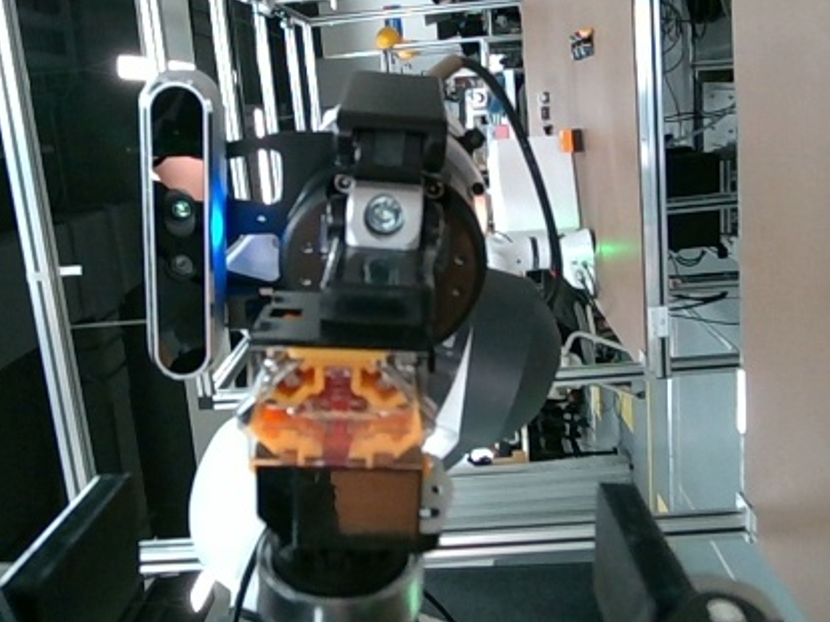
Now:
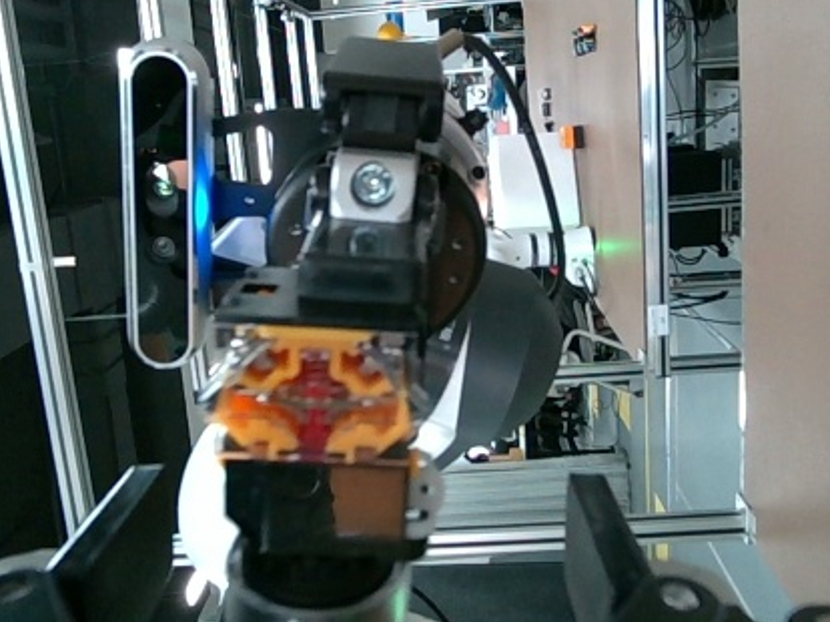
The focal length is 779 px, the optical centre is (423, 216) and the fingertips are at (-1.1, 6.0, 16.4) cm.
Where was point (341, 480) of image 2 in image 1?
[362, 483]
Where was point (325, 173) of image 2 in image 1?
[340, 204]
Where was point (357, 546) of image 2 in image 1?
[376, 541]
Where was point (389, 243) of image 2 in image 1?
[400, 269]
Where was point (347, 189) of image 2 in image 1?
[361, 220]
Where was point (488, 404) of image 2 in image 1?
[489, 407]
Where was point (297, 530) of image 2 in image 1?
[324, 527]
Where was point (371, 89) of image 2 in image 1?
[380, 126]
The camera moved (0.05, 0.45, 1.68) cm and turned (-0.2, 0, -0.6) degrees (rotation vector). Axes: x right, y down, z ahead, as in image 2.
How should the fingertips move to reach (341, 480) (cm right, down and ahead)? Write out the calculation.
Match in image 1: (362, 483)
Lens distortion: small, but the parallax is too slight for a reliable depth
Estimated depth ≈ 17.8 cm
Right of the camera = (x - centre x) × depth / focal length = (341 - 423) × 17.8 / 779 = -1.9 cm
Down from the camera = (y - centre y) × depth / focal length = (480 - 216) × 17.8 / 779 = 6.0 cm
Offset = (right, down, depth) - fingertips = (-1.9, 6.0, 17.8) - (-1.1, 6.0, 16.4) = (-0.8, 0.0, 1.4) cm
Would the fingertips close on that exact spot? maybe
